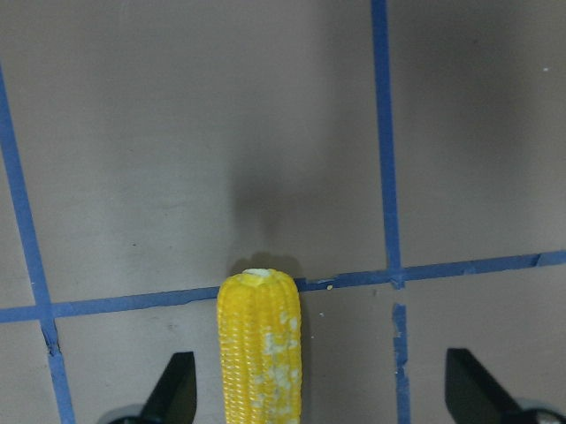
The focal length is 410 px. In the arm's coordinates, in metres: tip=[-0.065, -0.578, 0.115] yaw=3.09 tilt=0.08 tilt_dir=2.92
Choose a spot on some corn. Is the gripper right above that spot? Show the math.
Corn: at (258, 299)
Going straight down, the gripper lands at: (295, 289)
Error right in the picture ≈ -0.022 m
Error up in the picture ≈ -0.002 m
Picture right, in the arm's axes = (cos(yaw), sin(yaw)) = (cos(3.09), sin(3.09)) = (-0.999, 0.052)
Picture up, in the arm's axes = (-sin(yaw), cos(yaw)) = (-0.052, -0.999)
Move = error right × picture right + error up × picture up = -0.022 × (-0.999, 0.052) + (-0.002) × (-0.052, -0.999) = (0.022, 0.001) m
Target = tip + move = (-0.065, -0.578) + (0.022, 0.001) = (-0.043, -0.577) m
Distance to move = √(0.022² + 0.001²) = 0.022 m
Lined up (within 0.02 m)? 0.022 ≥ 0.02, so no
